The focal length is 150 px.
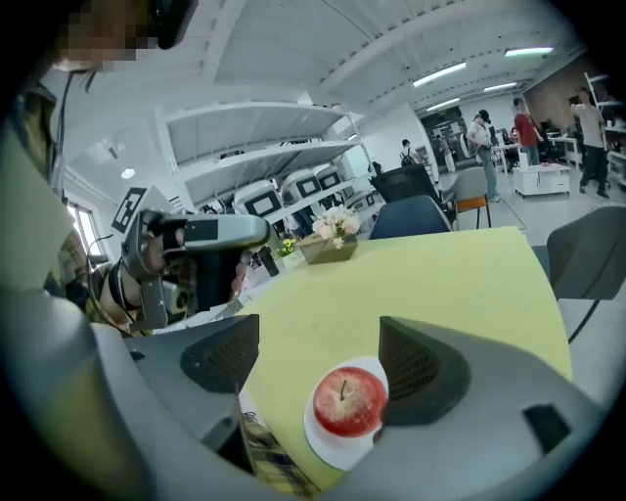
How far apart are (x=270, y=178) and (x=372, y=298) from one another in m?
1.583

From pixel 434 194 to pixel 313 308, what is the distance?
1.092 m

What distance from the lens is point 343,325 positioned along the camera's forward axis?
27.8cm

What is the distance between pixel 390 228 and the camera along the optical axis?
2.429 ft

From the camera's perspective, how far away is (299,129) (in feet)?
5.103

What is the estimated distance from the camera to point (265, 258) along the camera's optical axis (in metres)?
0.952

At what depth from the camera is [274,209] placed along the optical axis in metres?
1.009

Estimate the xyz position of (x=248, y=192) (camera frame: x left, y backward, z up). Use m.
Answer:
(0.457, -0.919, 0.351)

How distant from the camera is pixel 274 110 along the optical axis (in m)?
0.971

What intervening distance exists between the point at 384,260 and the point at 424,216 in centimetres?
41.8

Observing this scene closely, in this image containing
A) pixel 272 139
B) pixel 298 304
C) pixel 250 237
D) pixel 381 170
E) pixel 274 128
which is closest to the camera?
pixel 250 237

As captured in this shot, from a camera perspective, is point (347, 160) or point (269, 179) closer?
point (269, 179)

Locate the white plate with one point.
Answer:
(329, 445)

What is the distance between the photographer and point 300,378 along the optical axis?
0.666ft

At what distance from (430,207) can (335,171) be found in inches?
48.78

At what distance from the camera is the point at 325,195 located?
119.6cm

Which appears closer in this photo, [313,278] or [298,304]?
[298,304]

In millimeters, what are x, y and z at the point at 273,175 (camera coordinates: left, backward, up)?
(474, -1509, 756)

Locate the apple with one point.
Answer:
(345, 399)
